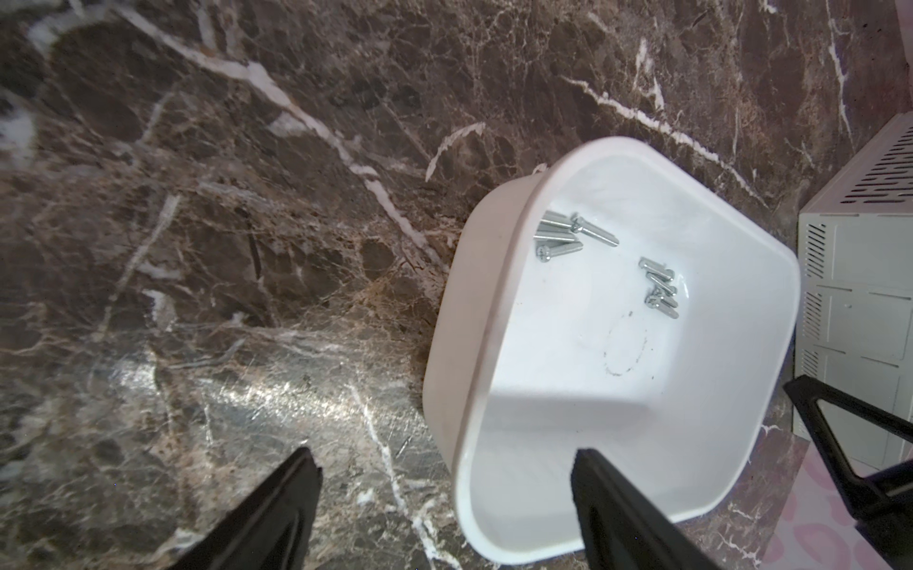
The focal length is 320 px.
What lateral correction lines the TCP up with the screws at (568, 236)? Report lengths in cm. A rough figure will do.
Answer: right by 7 cm
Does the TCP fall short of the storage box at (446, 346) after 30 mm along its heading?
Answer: yes
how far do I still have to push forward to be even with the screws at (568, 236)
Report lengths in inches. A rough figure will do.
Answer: 5 in
